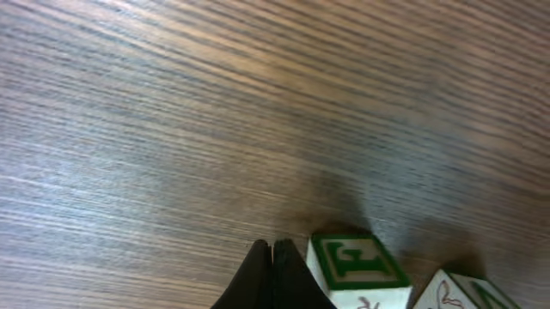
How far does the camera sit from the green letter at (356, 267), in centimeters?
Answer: ~9.9 centimeters
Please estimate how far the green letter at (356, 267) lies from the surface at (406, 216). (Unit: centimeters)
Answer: ~3.5 centimeters
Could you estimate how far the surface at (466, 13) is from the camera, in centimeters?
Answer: ~9.3 centimeters
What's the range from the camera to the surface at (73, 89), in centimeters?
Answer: ~9.0 centimeters
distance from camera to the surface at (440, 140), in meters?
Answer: ~0.107 meters
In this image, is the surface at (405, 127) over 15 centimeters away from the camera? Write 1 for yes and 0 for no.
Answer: 0
